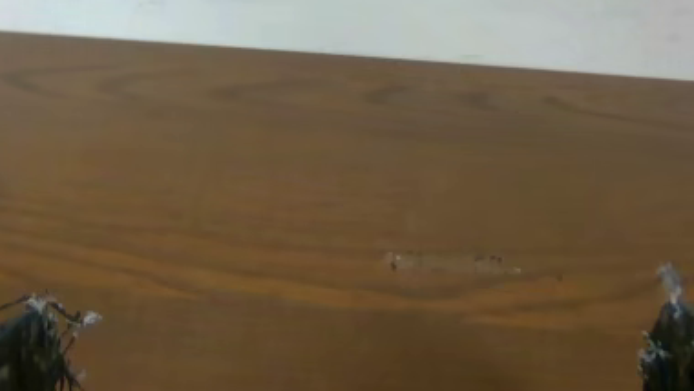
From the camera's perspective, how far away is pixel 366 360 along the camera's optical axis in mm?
304

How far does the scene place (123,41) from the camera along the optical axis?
1.991 ft

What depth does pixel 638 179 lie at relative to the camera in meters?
0.452

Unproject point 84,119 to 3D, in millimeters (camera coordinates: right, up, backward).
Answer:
(-214, 62, -476)

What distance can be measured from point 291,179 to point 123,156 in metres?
0.128

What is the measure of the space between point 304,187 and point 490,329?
0.162 metres

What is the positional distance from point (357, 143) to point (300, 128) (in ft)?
0.164

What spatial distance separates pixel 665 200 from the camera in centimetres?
43.1

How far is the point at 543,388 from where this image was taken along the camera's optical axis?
29.7 cm

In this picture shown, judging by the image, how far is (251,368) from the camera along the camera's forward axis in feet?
0.974

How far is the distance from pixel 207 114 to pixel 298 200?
0.143 metres

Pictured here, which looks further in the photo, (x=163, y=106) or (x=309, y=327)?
(x=163, y=106)

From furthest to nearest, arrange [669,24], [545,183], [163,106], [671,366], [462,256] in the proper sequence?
[669,24]
[163,106]
[545,183]
[462,256]
[671,366]

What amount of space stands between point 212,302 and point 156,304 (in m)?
0.030

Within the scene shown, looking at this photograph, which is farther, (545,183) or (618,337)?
(545,183)

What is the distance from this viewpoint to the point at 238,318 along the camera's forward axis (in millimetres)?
320

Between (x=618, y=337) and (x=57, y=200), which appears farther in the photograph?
(x=57, y=200)

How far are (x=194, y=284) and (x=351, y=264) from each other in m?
0.092

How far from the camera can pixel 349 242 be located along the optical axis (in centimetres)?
37.6

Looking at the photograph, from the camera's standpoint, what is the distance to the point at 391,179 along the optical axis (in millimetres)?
434

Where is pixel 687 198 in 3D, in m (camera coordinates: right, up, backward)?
(0.249, -0.001, -0.435)

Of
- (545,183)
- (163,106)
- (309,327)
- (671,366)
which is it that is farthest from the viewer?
(163,106)

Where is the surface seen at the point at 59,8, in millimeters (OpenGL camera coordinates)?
(-299, 194, -594)
